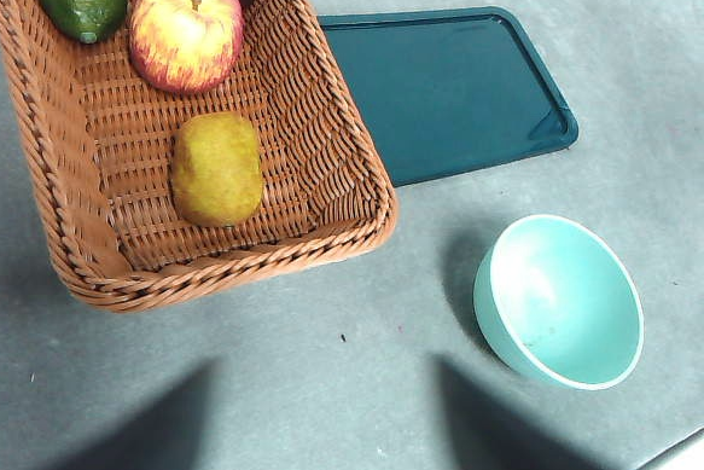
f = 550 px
> Quick check: fingertips to the golden oval fruit at pixel <217, 169>, along the approach axis, how far? Reply in plain English.
20.4 cm forward.
> Is the basket at pixel <53, 189> less than 8.4 cm away from the gripper tips or not?
No.
> Please say if the golden oval fruit at pixel <217, 169> is on the left or right of the tool. Reply in plain English.
Left.
